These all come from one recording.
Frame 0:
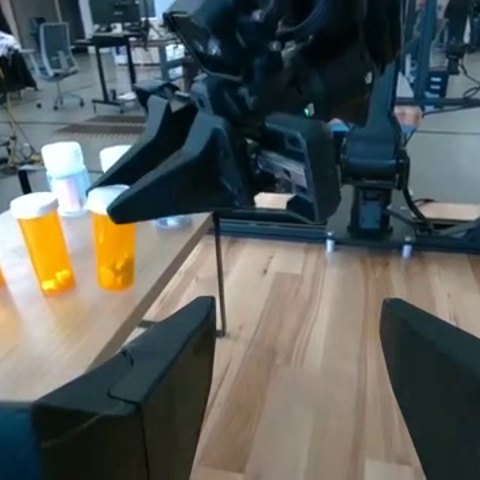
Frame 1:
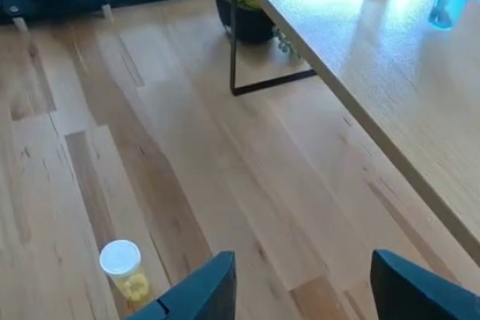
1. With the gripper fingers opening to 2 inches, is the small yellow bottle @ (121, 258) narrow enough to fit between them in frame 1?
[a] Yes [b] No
[a] Yes
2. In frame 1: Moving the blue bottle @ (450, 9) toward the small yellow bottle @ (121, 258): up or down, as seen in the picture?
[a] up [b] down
[b] down
